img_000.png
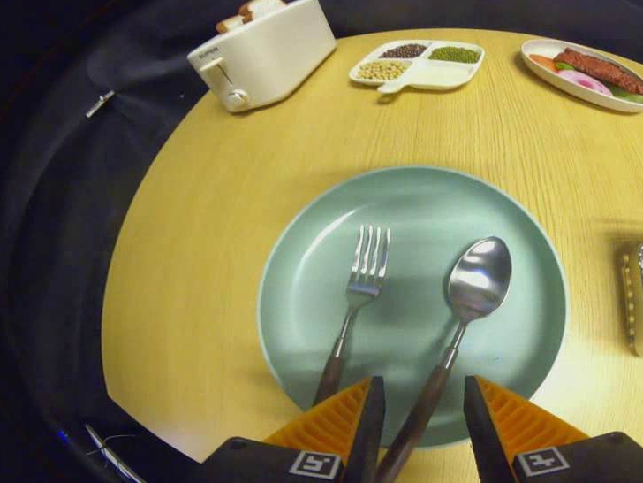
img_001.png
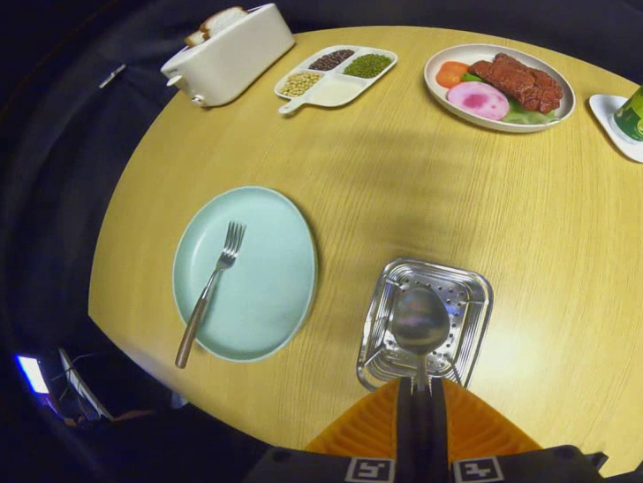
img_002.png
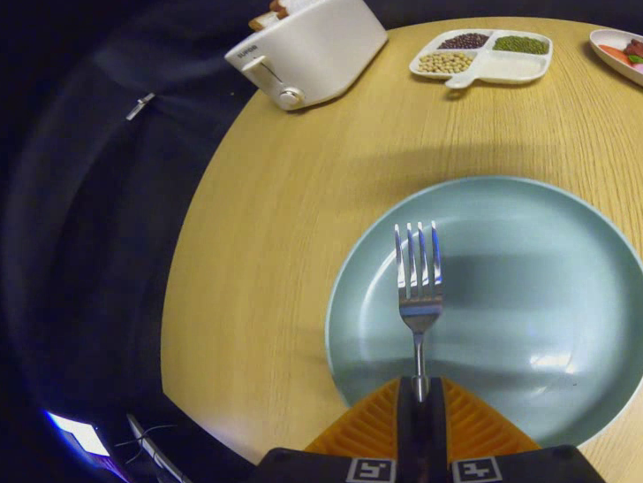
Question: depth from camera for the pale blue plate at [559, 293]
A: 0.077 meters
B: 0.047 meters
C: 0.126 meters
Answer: C

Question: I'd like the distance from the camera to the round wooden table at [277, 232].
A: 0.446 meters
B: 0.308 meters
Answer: B

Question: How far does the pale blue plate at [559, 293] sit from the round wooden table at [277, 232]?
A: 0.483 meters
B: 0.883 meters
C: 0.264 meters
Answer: C

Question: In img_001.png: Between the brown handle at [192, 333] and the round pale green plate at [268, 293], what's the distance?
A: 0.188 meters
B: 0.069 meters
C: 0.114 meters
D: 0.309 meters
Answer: C

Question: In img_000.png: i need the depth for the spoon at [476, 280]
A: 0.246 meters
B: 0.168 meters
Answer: B

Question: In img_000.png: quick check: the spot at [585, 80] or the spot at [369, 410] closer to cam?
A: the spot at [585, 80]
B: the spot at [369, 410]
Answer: B

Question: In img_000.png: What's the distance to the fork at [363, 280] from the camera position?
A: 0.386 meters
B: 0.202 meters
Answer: B

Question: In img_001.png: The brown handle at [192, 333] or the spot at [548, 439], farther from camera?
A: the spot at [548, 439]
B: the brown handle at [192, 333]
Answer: B

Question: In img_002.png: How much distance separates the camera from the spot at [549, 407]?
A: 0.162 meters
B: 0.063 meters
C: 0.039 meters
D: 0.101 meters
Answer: D

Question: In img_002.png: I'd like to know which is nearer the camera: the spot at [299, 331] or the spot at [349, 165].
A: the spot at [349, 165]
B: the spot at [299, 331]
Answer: B

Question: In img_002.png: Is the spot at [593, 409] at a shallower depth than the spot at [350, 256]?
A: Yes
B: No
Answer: A

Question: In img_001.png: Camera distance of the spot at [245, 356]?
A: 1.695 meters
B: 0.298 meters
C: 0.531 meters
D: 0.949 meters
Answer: B

